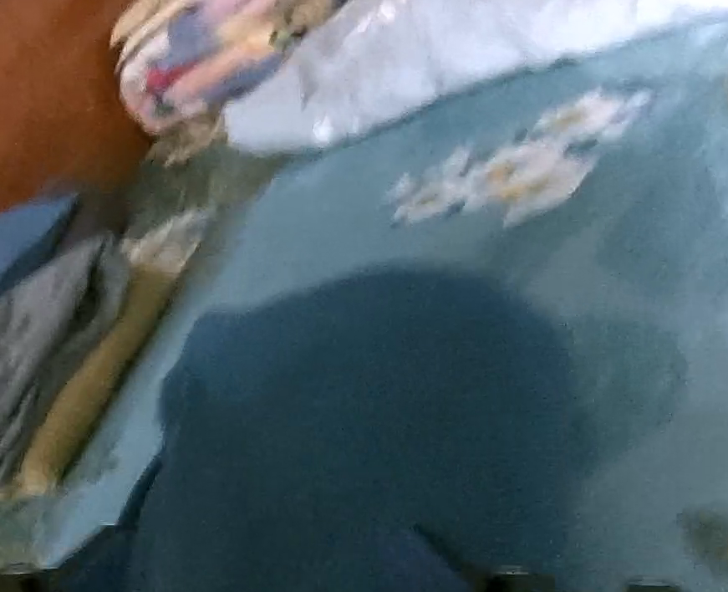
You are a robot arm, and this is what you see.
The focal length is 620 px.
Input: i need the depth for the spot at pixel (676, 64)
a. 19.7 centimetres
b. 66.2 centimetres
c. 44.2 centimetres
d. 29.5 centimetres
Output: c
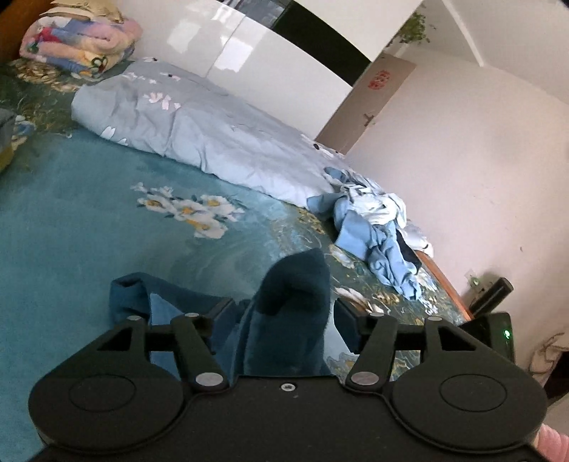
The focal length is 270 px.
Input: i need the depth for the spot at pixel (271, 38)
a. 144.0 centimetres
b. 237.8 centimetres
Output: a
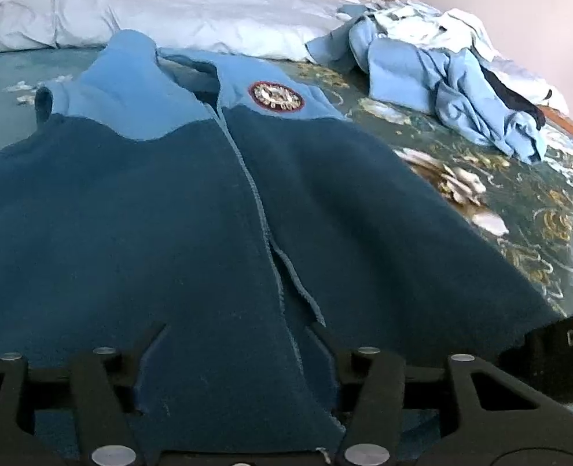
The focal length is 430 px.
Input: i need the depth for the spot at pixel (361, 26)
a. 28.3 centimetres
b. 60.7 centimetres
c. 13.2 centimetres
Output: b
